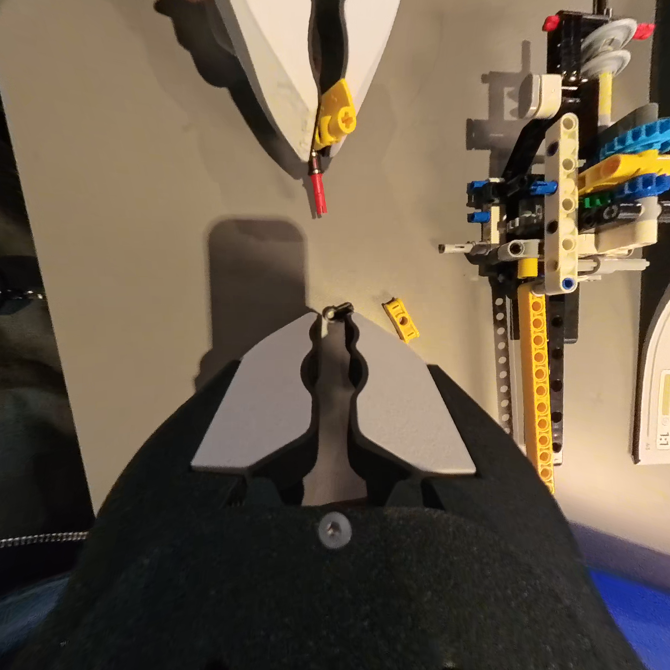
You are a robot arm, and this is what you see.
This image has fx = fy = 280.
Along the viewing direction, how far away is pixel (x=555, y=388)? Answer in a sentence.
That's 146 millimetres.

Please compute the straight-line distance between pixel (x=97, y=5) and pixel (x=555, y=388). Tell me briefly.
Straight line: 291 millimetres.

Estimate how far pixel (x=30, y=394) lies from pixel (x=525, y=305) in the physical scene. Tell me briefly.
~258 millimetres

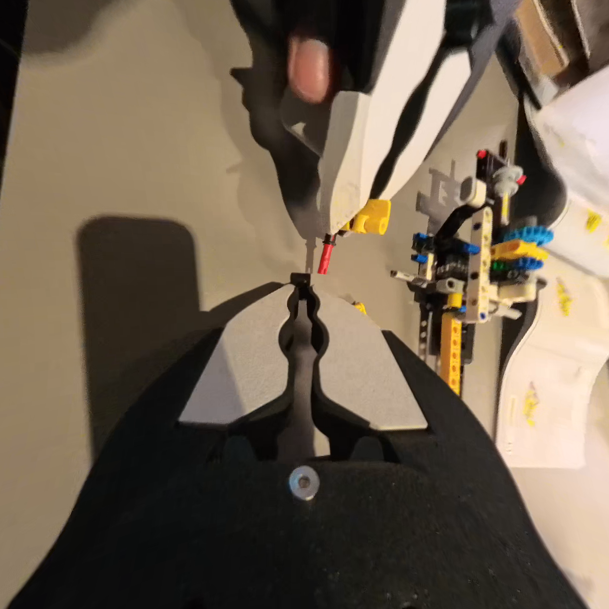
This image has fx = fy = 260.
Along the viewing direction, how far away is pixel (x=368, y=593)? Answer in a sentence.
That's 38 millimetres.

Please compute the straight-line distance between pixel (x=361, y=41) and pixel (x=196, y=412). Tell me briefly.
Straight line: 124 millimetres.

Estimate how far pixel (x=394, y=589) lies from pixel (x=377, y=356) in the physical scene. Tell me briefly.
~54 millimetres

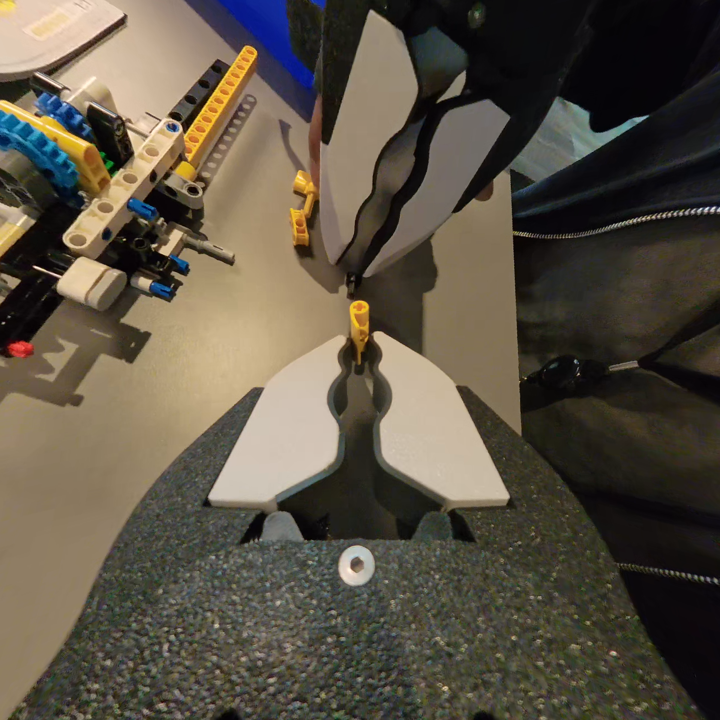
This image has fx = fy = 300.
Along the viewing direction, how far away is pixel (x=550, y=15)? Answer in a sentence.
That's 103 millimetres.

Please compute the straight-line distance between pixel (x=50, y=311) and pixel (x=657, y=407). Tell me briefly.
Straight line: 286 millimetres.

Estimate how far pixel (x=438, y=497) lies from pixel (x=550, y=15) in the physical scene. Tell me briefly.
~159 millimetres

